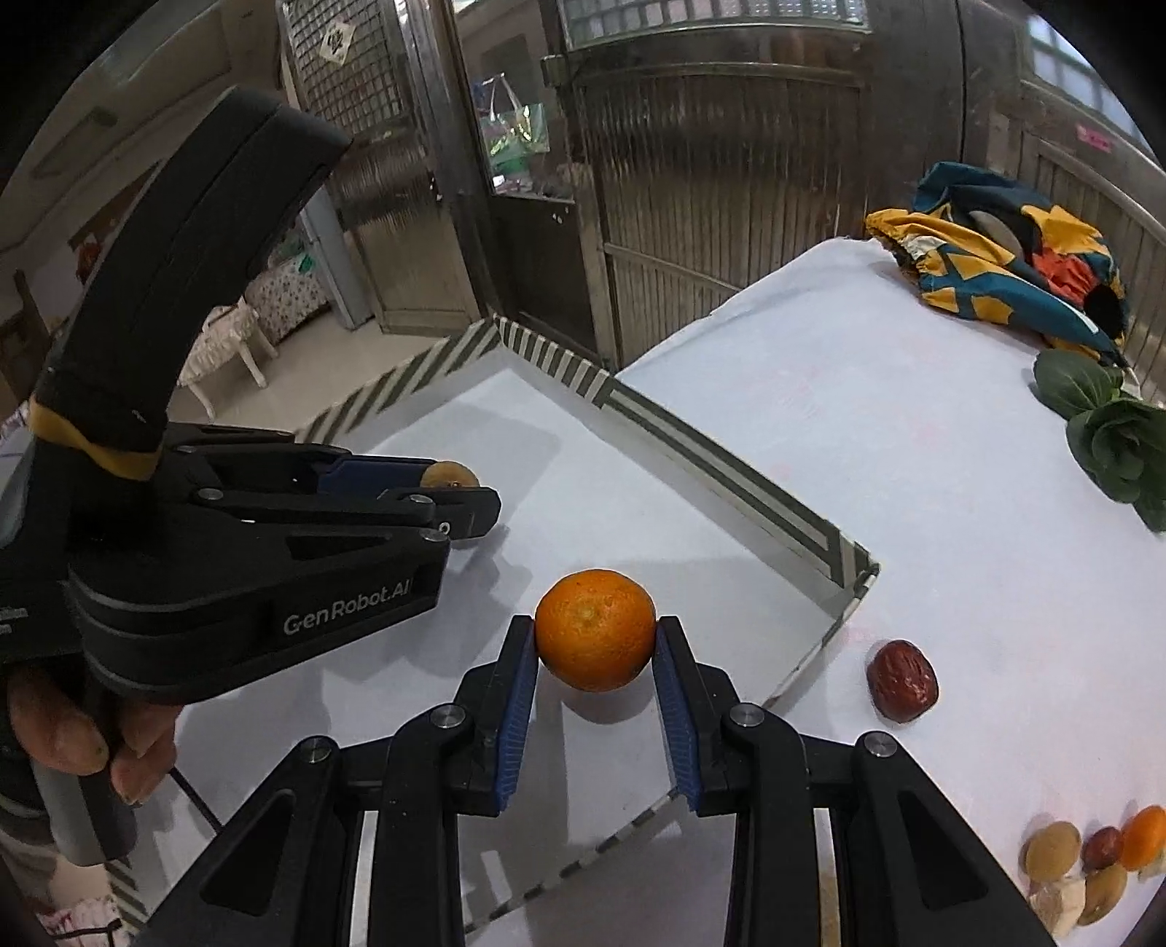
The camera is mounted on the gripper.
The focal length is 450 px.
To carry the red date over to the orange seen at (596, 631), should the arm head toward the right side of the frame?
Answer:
No.
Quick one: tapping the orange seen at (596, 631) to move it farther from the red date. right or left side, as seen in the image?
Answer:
Right.
